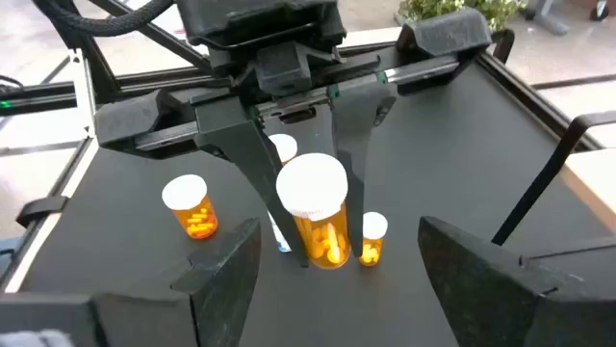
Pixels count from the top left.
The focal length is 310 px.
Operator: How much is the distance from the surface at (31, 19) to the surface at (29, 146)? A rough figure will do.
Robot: 277 centimetres
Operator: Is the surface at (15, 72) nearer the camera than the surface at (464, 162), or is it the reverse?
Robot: the surface at (464, 162)
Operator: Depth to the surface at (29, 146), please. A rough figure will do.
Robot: 199 centimetres
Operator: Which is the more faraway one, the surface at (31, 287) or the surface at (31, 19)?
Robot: the surface at (31, 19)
